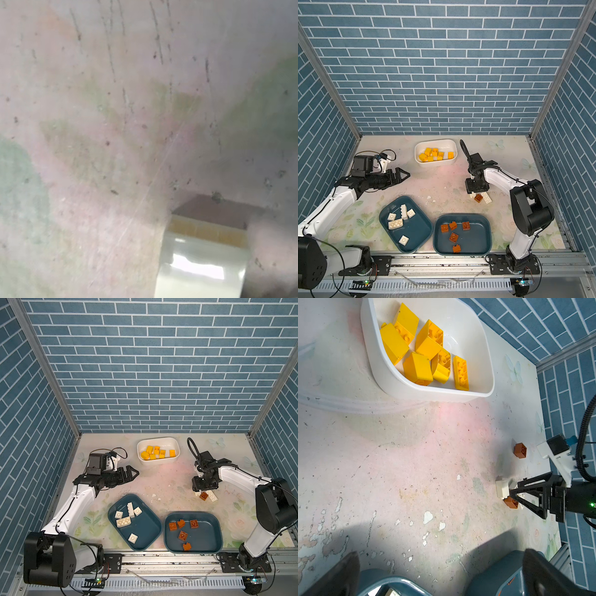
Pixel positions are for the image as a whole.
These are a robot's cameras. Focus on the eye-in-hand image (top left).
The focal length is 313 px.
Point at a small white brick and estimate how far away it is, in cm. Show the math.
Location: (198, 289)
Edge pixels: (159, 268), (243, 285)
Size in the image = sqrt((243 - 159)^2 + (285 - 268)^2) = 86 px
Actual size ≈ 3.1 cm
Distance = focal length * actual size / size in the image = 313 * 3.1 / 86 = 11.3 cm
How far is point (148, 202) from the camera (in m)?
0.127
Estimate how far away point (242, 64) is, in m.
0.110
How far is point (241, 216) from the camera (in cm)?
12.4
